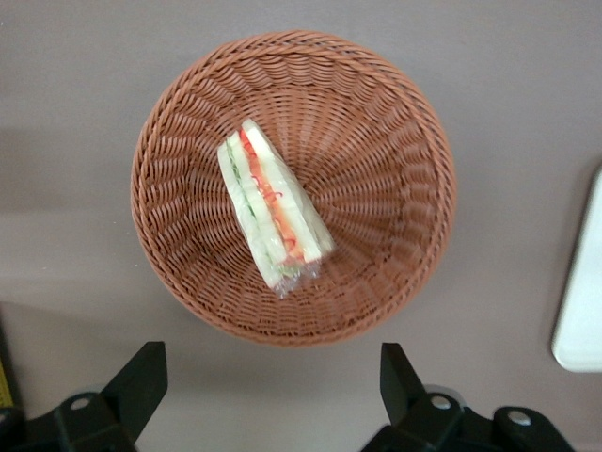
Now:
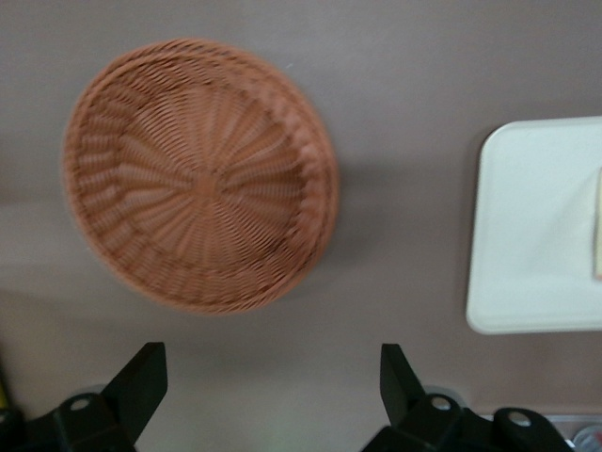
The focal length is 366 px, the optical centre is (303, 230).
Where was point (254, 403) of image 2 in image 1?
[308, 439]
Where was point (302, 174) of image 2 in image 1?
[404, 192]
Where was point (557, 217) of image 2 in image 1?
out of view
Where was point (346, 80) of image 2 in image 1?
[461, 91]
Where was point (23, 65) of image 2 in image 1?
[85, 49]
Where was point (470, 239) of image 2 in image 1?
[567, 270]
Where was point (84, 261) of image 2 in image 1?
[131, 279]
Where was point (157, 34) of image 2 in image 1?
[252, 23]
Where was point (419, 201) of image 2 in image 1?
[519, 228]
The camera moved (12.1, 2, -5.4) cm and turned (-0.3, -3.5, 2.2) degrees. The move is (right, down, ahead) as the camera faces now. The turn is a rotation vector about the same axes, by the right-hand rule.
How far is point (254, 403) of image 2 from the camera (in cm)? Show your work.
Same point in image 1: (308, 439)
Lens distortion: small
With the camera's turn undone = (308, 439) rotated by (0.3, 3.5, -2.2) degrees = (338, 436)
Parallax in x = 338 − 254 = 84 px
Pixels from centre = 338 − 303 = 35 px
Depth = (focal length × move right − pixels from centre × move ahead) ÷ parallax = (366 × 12.1 − 35 × (-5.4)) ÷ 84 = (4428.6 − (-189)) ÷ 84 = 4617.6 ÷ 84 = 55.0 cm
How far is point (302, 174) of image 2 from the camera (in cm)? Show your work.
Same point in image 1: (404, 192)
Lens distortion: small
With the camera's turn undone = (404, 192) rotated by (0.3, 3.5, -2.2) degrees = (427, 185)
Parallax in x = 427 − 302 = 125 px
Pixels from centre = 427 − 303 = 124 px
Depth = (focal length × move right − pixels from centre × move ahead) ÷ parallax = (366 × 12.1 − 124 × (-5.4)) ÷ 125 = (4428.6 − (-669.6)) ÷ 125 = 5098.2 ÷ 125 = 40.8 cm
